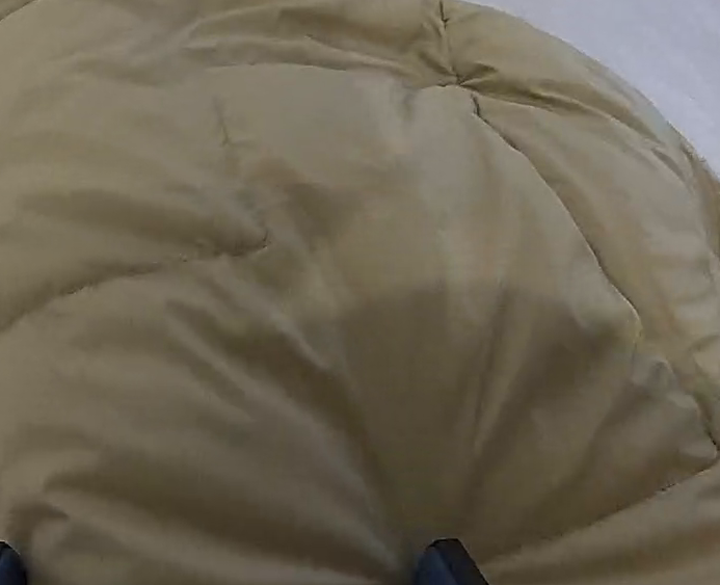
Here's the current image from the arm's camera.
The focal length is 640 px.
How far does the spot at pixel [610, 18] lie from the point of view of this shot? Roughly 42.6cm from the viewpoint.
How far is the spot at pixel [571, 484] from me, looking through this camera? About 12.2cm from the camera.
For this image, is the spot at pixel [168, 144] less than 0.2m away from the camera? yep
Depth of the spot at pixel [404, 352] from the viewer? It's roughly 12.3cm from the lens.
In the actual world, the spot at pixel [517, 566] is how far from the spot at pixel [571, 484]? About 2.0cm, straight-line.
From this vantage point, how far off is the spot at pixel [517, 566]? About 11.8cm.
